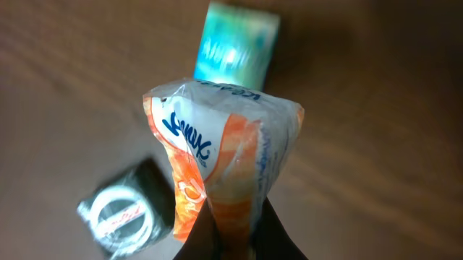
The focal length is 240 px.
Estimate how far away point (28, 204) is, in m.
0.232
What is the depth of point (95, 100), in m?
0.212
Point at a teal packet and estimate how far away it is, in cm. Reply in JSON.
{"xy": [240, 31], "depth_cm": 16.3}
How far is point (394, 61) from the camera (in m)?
0.183
